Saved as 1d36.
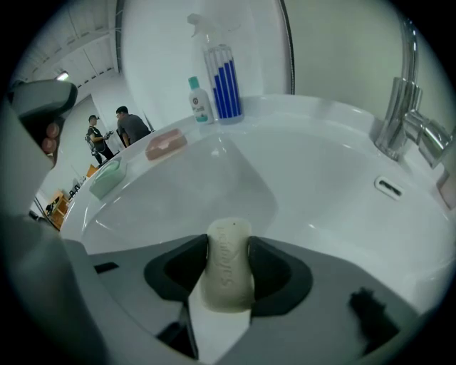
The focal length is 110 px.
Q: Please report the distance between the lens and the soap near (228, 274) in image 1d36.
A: Somewhere near 75 millimetres.
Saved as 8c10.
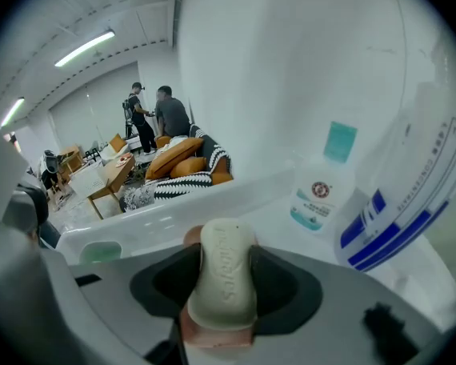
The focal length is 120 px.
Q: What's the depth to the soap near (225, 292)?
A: Around 70 millimetres.
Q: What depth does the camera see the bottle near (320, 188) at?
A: Looks like 100 millimetres.
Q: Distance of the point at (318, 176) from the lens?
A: I'd say 99 millimetres.
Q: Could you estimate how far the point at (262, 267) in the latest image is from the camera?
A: It's 72 millimetres away.
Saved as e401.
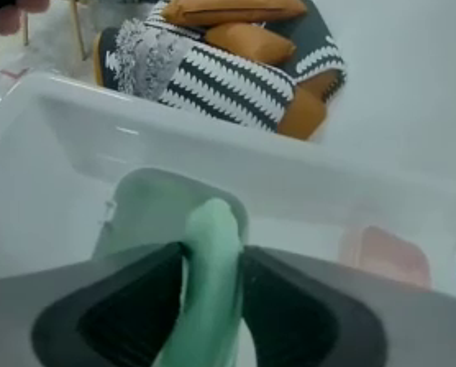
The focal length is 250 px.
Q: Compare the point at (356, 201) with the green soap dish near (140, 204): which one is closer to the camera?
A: I'd say the green soap dish near (140, 204).
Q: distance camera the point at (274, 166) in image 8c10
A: 335 millimetres from the camera.
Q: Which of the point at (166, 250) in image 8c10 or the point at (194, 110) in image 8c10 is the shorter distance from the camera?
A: The nearer one is the point at (166, 250) in image 8c10.
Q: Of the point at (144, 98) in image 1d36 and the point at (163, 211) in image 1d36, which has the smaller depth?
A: The nearer one is the point at (163, 211) in image 1d36.
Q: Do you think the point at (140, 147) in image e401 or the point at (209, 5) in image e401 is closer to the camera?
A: The point at (140, 147) in image e401 is the nearer one.
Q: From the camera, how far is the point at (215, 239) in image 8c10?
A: That's 97 millimetres.
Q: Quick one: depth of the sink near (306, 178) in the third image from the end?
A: 142 millimetres or so.
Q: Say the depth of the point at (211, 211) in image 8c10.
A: Roughly 163 millimetres from the viewpoint.
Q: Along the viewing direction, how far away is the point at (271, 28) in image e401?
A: Estimated at 823 millimetres.
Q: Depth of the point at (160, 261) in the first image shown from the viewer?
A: About 46 millimetres from the camera.
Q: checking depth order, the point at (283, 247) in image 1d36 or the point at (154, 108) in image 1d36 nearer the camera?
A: It looks like the point at (283, 247) in image 1d36 is nearer.
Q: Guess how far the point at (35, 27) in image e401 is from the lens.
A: Estimated at 1162 millimetres.
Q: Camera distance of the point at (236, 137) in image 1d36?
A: Estimated at 193 millimetres.
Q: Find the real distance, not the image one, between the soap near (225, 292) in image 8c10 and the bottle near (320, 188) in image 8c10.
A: Roughly 124 millimetres in a straight line.
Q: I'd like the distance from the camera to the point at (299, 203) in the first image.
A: 170 millimetres, roughly.
